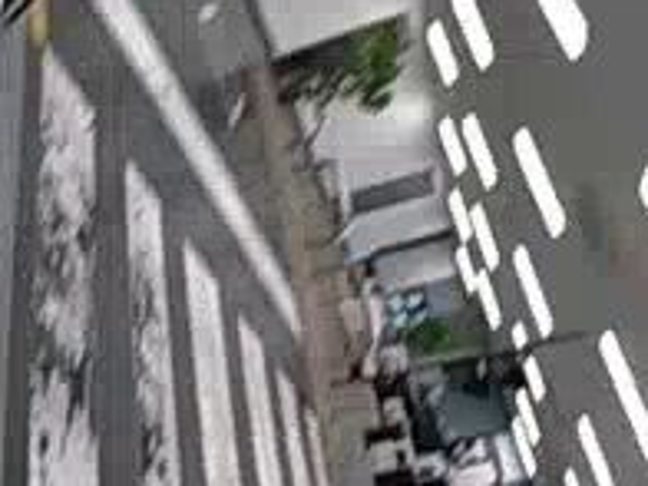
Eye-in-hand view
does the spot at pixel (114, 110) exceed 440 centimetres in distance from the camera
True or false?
false
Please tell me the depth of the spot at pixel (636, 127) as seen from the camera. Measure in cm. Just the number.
476.7
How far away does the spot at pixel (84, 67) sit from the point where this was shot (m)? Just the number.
3.229
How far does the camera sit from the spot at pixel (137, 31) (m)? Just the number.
4.420
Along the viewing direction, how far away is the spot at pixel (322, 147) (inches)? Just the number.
356.3
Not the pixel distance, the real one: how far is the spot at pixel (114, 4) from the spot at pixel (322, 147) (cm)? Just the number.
516.4
